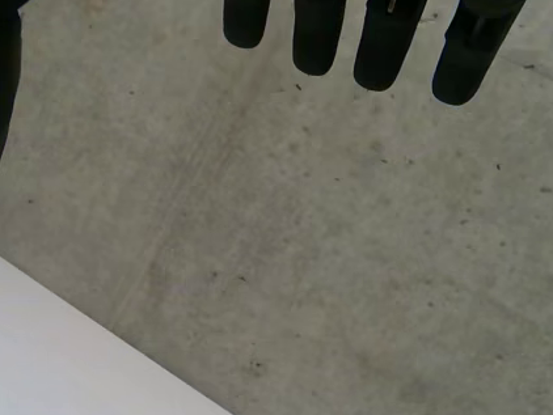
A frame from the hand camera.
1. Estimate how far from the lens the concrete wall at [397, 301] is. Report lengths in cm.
65.7cm
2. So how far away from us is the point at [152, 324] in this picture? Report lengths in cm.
71.2cm
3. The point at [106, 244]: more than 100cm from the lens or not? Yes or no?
no
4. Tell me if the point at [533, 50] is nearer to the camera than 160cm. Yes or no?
yes
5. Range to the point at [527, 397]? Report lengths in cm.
62.5cm
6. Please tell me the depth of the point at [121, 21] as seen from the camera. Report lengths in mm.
746mm
